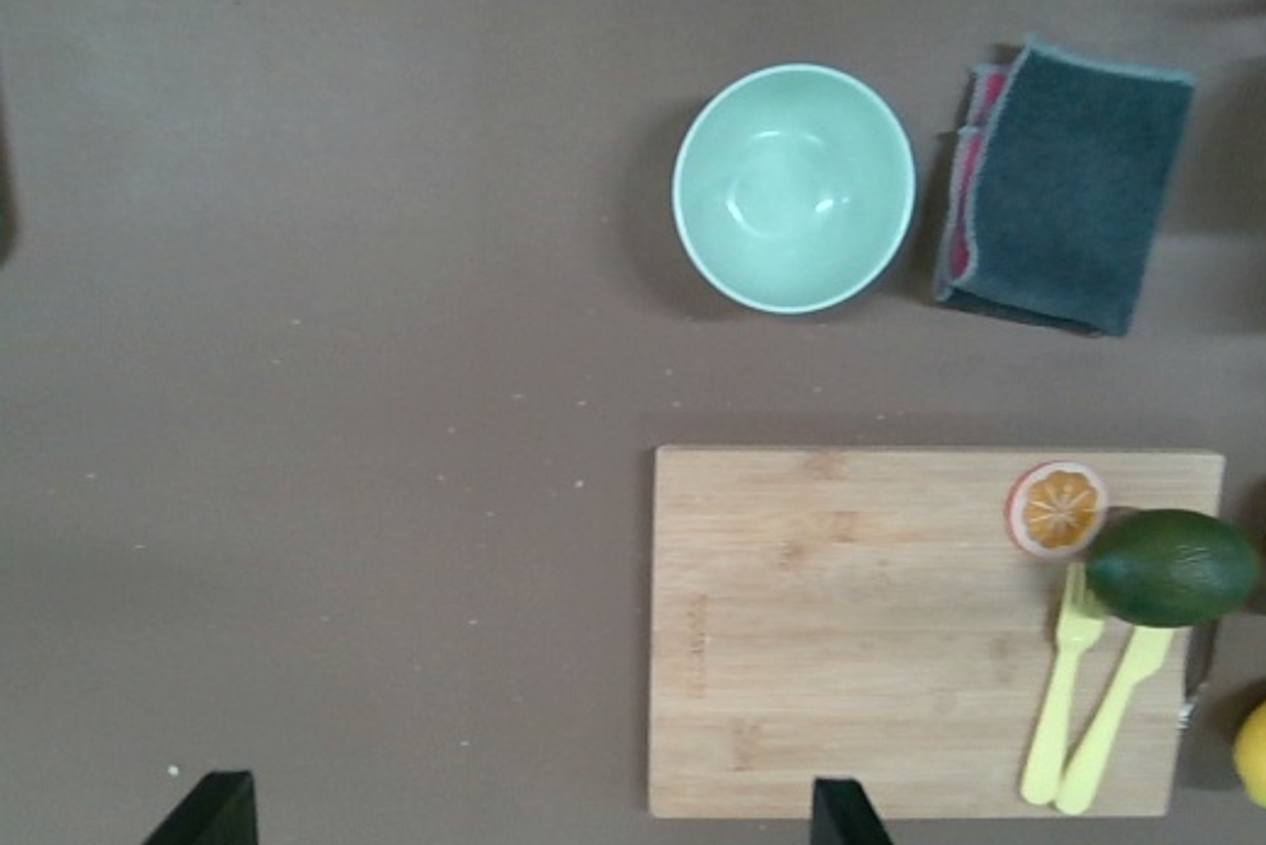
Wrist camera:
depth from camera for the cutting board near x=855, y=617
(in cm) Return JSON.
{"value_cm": 55.9}
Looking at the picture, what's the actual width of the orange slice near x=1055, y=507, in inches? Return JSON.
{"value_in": 2.3}
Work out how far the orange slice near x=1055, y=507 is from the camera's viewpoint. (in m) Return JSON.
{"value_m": 0.538}
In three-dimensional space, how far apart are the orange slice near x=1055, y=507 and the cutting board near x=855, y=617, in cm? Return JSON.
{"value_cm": 13.0}
